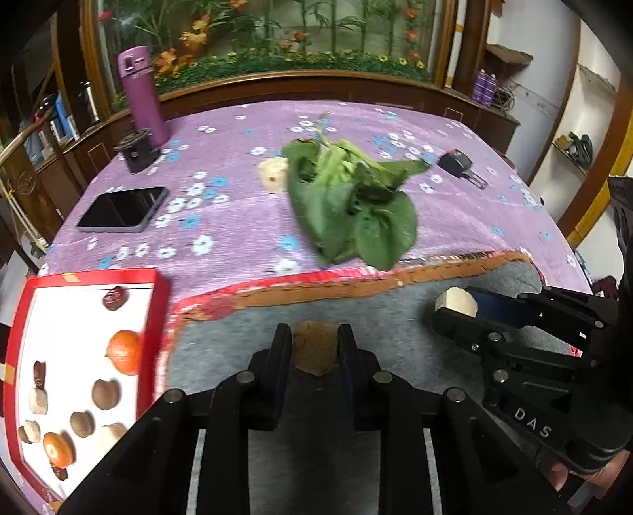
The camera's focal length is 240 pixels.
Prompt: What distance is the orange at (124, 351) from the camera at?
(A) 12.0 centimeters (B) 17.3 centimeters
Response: (A) 12.0 centimeters

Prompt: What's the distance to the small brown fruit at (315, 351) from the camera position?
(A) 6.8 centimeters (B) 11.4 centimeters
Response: (B) 11.4 centimeters

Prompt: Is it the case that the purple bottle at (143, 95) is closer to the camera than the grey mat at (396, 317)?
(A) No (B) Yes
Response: (A) No

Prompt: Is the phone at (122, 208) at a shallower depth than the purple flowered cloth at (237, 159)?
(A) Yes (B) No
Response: (A) Yes

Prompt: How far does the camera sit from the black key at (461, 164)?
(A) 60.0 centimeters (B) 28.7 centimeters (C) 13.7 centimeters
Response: (B) 28.7 centimeters

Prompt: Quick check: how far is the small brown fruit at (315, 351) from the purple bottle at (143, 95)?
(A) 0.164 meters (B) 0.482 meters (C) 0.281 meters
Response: (B) 0.482 meters

